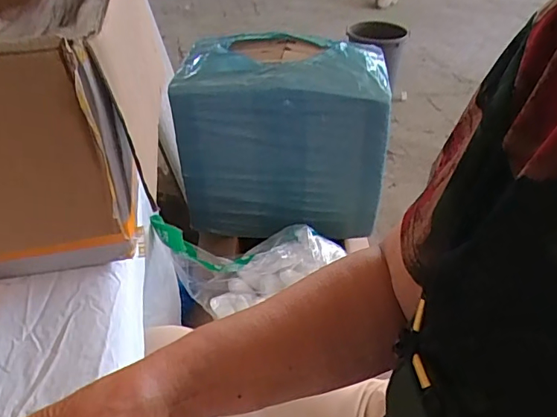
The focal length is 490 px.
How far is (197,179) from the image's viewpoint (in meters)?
1.04

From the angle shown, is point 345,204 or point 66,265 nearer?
point 66,265

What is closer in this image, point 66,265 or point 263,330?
point 263,330

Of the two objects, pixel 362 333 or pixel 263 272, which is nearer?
pixel 362 333

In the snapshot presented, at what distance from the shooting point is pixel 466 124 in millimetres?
299

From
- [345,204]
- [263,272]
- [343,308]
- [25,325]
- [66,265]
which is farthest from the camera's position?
[345,204]

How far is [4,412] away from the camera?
1.191 ft

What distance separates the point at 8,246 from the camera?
44.9cm

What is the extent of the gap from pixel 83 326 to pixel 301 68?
2.197 ft

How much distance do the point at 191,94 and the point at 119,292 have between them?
541mm

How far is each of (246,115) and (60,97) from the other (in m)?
0.60

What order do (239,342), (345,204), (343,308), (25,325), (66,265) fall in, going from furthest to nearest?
(345,204) → (66,265) → (25,325) → (343,308) → (239,342)

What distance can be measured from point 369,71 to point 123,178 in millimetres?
640

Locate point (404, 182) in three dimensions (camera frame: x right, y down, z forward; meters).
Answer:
(0.450, -0.092, 1.761)

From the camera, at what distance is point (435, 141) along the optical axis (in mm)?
2001

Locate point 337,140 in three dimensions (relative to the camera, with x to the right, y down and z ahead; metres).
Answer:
(0.114, -0.131, 0.950)

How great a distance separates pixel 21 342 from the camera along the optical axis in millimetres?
411

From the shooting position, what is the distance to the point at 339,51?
97.9 cm

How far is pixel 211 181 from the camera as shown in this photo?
1.04m

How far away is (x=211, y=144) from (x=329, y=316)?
70.0cm

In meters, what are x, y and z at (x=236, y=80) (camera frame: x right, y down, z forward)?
(-0.080, -0.242, 0.936)

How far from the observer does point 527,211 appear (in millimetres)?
221

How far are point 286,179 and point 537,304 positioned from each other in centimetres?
80.9
